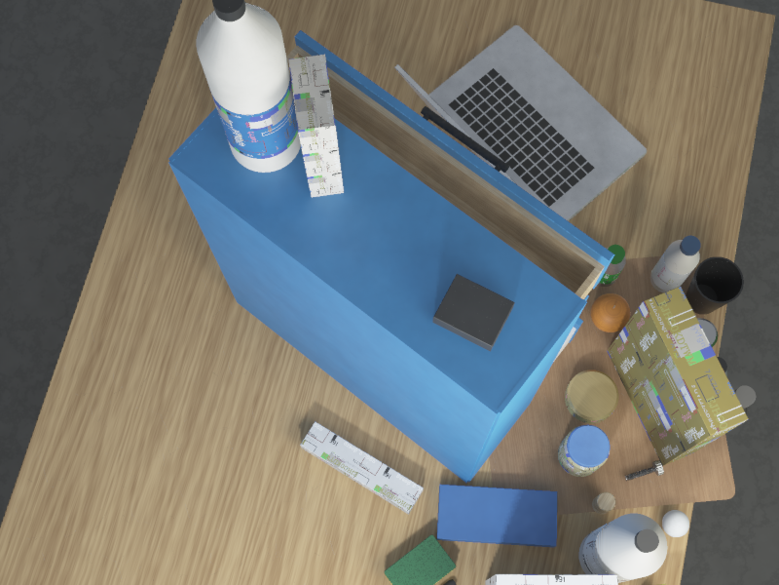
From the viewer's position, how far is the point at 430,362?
1.27 meters

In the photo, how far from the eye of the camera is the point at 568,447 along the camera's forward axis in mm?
1731

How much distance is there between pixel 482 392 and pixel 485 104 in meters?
0.87

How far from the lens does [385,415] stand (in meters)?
1.82

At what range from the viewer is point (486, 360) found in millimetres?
1268

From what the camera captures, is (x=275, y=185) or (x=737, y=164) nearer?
(x=275, y=185)

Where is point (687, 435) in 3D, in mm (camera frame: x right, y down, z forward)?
(439, 210, 1634)

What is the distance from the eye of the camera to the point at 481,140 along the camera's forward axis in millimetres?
1982

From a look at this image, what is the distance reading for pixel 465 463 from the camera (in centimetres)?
166.3

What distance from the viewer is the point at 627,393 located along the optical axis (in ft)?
6.09

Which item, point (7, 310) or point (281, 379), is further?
point (7, 310)

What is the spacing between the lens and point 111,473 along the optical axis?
71.88 inches

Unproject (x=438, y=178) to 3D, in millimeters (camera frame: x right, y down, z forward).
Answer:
(64, -147, 1443)

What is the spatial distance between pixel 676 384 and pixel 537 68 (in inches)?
27.65

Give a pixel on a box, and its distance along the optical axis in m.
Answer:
[674,377], 1.595 m

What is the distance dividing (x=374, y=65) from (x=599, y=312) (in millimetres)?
618

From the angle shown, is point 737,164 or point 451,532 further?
point 737,164

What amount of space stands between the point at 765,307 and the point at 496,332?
171.4 centimetres
